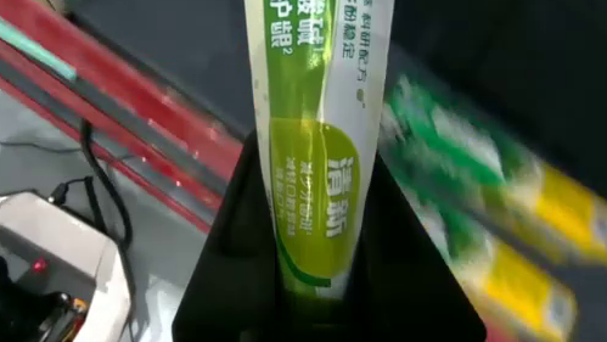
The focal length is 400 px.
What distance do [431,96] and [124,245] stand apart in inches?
39.82

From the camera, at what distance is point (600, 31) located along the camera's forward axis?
37.1cm

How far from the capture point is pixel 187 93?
27.3 cm

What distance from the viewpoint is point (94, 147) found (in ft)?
3.31

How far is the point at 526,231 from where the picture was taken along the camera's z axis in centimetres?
29.1

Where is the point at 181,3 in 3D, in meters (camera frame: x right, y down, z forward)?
(-0.090, -0.123, 0.282)

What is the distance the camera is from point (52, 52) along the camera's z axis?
0.28m

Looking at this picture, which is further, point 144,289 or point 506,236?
point 144,289

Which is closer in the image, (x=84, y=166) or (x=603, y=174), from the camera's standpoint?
(x=603, y=174)

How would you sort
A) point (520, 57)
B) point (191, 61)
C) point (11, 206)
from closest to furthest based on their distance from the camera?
point (191, 61) → point (520, 57) → point (11, 206)

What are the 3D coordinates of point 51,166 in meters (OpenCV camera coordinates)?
(-0.705, -0.013, 1.065)

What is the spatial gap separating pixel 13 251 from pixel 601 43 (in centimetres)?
108.1

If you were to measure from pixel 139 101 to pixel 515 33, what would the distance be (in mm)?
316

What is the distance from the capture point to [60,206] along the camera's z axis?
38.34 inches

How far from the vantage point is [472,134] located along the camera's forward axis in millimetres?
273

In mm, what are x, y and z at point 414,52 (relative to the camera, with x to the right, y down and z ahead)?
(88, -96, 329)

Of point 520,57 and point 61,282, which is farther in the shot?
point 61,282

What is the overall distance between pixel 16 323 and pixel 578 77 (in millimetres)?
1065

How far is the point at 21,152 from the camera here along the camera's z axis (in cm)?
105.5

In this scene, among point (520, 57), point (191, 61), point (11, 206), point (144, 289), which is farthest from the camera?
point (144, 289)

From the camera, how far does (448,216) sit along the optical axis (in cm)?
26.8

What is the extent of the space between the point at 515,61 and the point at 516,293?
0.20 m

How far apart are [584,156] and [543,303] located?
0.16 meters
